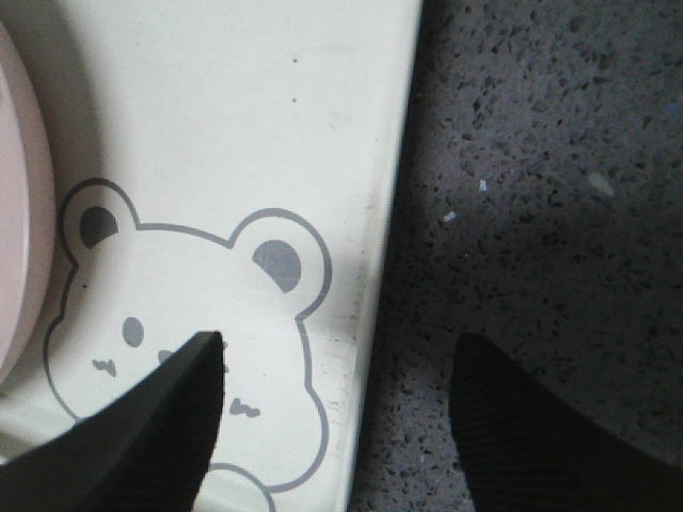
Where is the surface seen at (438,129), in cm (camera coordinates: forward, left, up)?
(14.3, -2.6, 3.0)

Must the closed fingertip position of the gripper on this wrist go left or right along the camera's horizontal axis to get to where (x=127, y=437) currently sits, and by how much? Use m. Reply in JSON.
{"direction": "left", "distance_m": 0.030}

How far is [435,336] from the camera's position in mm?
151

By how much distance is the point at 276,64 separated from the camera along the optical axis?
0.514ft

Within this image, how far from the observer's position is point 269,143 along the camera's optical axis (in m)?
0.160

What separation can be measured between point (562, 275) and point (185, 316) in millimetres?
118

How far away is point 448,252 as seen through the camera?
0.482 feet

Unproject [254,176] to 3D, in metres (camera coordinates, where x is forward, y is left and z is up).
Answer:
(0.163, 0.027, 0.020)

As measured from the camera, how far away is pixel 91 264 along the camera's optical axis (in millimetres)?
191

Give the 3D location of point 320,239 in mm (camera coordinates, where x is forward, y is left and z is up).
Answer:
(157, 6, 0)

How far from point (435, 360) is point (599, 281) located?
4.8cm

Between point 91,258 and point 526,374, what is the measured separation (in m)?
0.155

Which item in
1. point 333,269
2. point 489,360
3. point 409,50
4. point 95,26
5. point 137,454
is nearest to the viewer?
point 137,454

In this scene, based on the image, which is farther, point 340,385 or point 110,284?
point 110,284

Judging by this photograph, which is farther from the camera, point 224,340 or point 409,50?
point 224,340

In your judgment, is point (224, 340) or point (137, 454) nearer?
point (137, 454)

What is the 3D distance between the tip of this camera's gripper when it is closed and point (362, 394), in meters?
0.034

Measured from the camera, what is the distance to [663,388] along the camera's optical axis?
5.17 inches

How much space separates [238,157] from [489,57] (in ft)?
0.257

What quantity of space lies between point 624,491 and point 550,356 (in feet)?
0.262

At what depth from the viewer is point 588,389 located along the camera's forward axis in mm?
137

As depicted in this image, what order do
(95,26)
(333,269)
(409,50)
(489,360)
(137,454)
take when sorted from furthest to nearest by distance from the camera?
(95,26), (333,269), (409,50), (489,360), (137,454)

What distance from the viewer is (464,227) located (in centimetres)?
14.4

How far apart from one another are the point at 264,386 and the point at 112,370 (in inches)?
2.42

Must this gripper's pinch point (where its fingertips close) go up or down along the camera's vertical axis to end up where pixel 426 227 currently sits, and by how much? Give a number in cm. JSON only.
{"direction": "up", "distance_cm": 3.3}

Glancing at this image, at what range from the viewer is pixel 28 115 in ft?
0.540

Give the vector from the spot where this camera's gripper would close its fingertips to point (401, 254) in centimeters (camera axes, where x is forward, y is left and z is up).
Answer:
(3.2, -1.8, 2.6)
